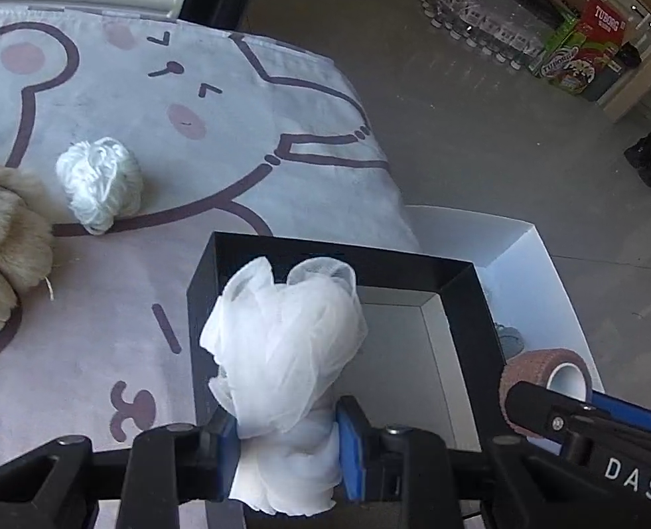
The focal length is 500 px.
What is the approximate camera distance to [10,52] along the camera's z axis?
0.359m

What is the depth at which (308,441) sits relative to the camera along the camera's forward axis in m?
0.130

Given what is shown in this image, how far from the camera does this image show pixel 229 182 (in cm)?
38.6

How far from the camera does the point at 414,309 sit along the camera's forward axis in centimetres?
40.4

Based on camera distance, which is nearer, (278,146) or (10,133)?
(10,133)

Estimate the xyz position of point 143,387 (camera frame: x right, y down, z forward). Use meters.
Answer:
(-0.104, 0.070, 0.274)

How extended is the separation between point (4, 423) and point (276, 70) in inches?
15.62

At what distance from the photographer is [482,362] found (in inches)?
14.16

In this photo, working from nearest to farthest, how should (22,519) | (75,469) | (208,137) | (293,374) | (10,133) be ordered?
1. (22,519)
2. (75,469)
3. (293,374)
4. (10,133)
5. (208,137)

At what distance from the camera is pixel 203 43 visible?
17.97 inches

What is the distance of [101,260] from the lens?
0.995 feet

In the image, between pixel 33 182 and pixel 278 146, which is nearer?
pixel 33 182

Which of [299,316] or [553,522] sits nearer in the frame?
[553,522]

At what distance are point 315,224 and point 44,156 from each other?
0.215 meters

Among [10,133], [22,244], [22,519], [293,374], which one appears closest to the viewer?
[22,519]

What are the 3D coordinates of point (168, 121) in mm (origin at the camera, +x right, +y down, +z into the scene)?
(-126, -118, 392)

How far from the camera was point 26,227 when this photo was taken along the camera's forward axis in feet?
0.801

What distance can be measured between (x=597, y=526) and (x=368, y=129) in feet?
1.554

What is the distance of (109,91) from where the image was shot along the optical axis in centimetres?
38.2

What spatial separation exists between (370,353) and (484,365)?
85 mm

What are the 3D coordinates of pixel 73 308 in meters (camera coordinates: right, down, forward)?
(-0.150, 0.025, 0.279)

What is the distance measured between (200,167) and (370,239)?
0.489ft

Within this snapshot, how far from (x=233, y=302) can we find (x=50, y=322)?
0.630 ft
